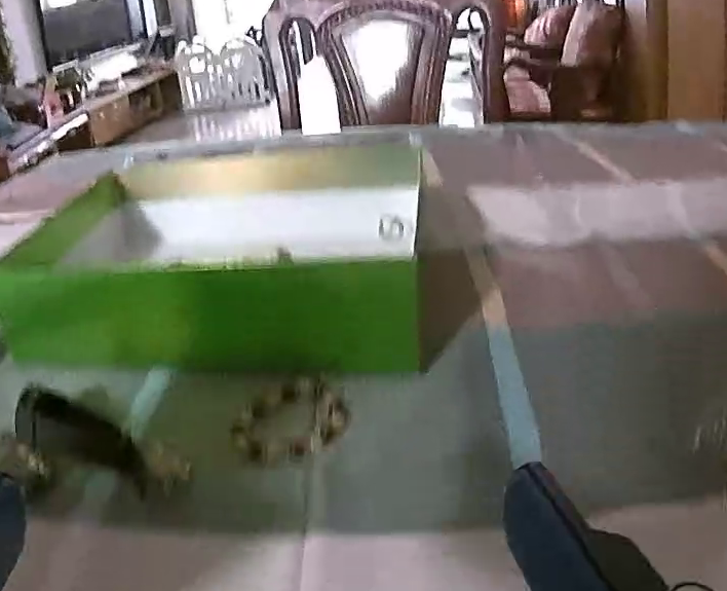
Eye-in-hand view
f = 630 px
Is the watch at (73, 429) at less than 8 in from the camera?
No.
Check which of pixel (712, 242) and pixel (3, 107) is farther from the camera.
Pixel (3, 107).
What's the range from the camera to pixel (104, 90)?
160 in.
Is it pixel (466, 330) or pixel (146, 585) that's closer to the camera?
Pixel (146, 585).
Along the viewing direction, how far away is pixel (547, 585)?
4 in.
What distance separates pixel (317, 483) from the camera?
11 in.
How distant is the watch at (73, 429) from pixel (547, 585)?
10 in.
